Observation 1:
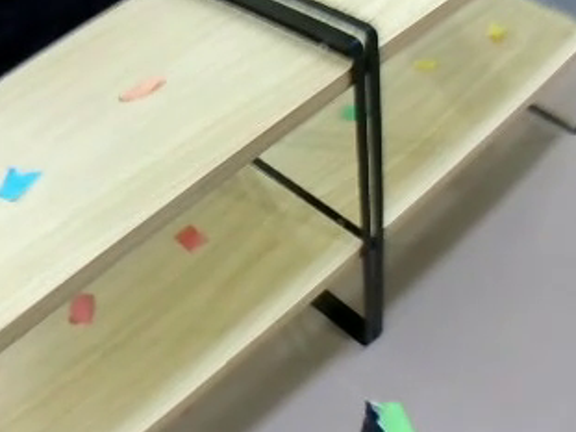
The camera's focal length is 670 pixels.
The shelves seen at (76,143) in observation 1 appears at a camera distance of 386 millimetres.
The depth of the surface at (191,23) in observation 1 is 453 millimetres.
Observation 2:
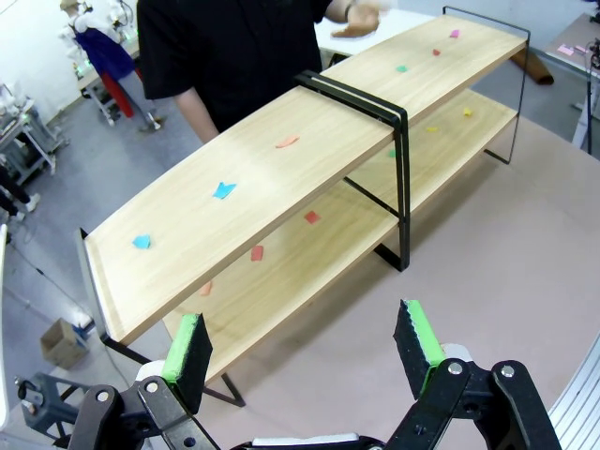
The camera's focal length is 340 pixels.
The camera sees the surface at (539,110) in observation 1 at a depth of 850 millimetres.
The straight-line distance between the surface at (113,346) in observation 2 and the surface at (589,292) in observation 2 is 796 millimetres.
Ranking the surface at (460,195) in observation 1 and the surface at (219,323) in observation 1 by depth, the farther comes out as the surface at (460,195) in observation 1.
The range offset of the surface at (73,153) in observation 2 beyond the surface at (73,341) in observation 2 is 1929 millimetres.
